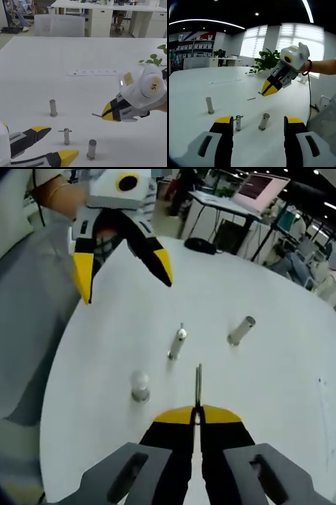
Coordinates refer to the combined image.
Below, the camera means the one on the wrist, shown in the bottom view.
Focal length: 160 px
> What is the distance between the camera and the spot at (207, 306)? Round it.
0.33 m
> Can you tell me which is farther away, the spot at (152, 312) or the spot at (210, 371)?
The spot at (152, 312)
> 0.3 m — is the spot at (92, 228) closer than that to the camera? Write 1 for yes and 0 for no.
1
